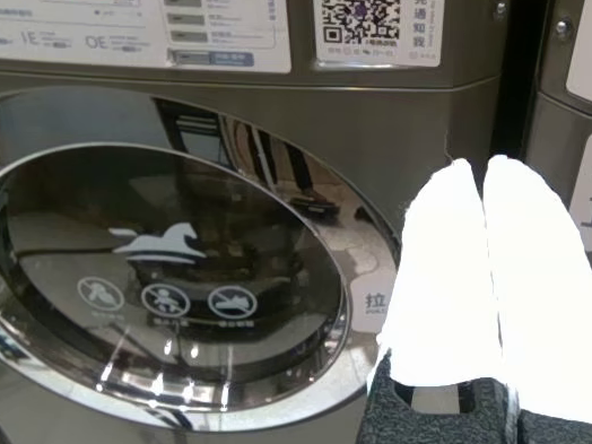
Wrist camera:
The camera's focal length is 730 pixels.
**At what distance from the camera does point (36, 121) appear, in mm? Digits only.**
696

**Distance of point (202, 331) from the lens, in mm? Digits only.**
886

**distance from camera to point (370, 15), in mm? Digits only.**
562

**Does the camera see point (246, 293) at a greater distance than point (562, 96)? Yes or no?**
yes

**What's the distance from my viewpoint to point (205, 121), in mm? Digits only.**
663

